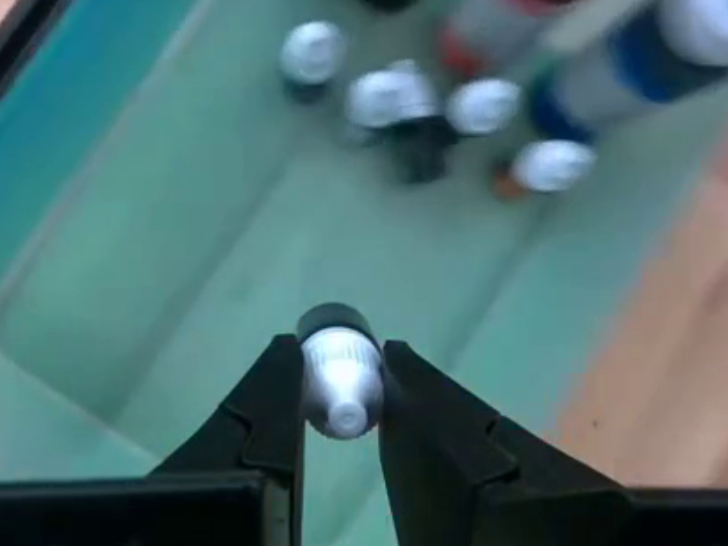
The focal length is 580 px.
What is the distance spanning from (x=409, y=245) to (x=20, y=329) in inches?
6.26

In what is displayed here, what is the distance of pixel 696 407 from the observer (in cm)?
26.2

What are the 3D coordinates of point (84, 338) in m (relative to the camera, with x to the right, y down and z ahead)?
(-0.110, 0.026, 0.217)

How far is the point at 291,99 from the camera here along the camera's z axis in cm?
23.6

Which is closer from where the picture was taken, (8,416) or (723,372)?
(8,416)

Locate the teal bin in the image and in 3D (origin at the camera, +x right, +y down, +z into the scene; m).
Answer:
(86, 284), at (-0.110, 0.005, 0.218)

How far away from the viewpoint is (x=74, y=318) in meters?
0.217

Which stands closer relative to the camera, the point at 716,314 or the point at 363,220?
the point at 363,220

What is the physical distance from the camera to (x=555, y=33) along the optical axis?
0.846 feet

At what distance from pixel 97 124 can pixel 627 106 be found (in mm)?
196

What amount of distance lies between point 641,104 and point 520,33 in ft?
0.150

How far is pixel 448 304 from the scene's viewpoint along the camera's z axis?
244mm

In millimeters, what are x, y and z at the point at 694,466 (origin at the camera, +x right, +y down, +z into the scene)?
(140, 83, 260)

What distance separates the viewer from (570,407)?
25.2 centimetres

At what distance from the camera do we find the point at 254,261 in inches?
9.08

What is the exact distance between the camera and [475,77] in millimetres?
240

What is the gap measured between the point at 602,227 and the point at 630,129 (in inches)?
1.79
